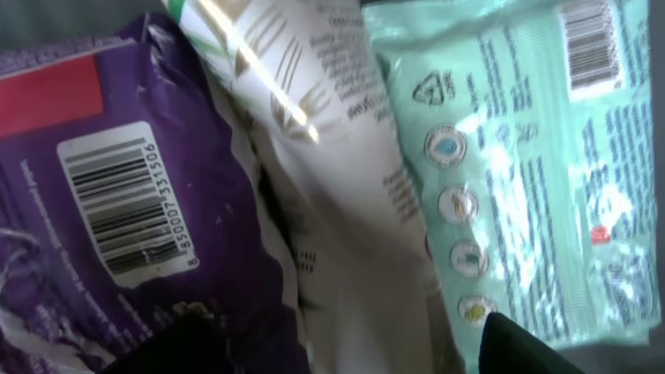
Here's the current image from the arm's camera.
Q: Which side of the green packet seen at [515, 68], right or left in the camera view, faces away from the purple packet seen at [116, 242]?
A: right
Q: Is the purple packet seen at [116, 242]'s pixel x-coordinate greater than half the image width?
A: no
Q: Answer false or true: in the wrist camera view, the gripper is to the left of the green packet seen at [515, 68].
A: true
